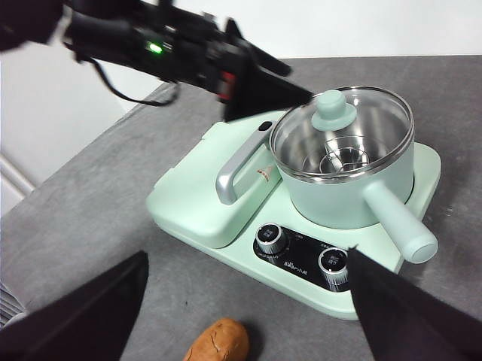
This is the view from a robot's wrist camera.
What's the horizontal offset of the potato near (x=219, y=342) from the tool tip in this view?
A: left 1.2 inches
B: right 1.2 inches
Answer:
A
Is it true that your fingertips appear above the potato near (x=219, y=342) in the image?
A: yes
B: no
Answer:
A
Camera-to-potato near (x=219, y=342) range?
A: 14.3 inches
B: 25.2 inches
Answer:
A
